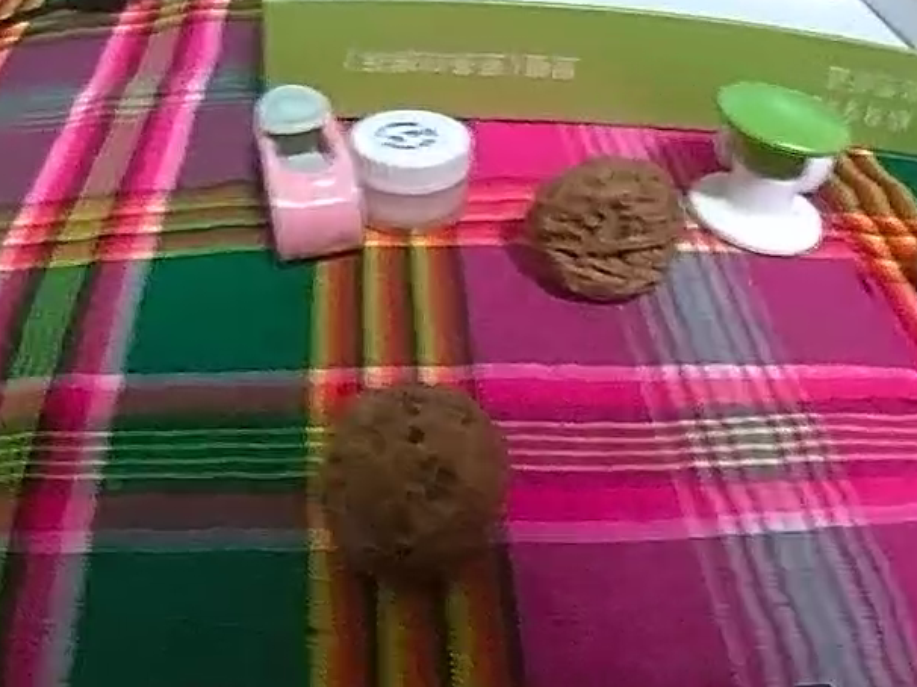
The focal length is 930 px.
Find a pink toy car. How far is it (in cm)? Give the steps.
Pixel: (304, 176)
Opposite edges: (261, 179), (353, 161)
Span in the image = √((353 - 261)² + (179 - 161)²) = 94 px
Actual span ≈ 1.9 cm
Depth = focal length × actual span / span in the image = 930 × 1.9 / 94 = 18.8 cm
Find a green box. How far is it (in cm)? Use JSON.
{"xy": [612, 40], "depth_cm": 21.9}
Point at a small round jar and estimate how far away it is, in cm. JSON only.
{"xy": [415, 168], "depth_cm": 18.6}
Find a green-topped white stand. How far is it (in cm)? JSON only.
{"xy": [778, 161], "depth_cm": 19.4}
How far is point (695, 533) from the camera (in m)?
0.15
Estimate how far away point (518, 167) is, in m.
0.22
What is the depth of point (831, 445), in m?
0.17
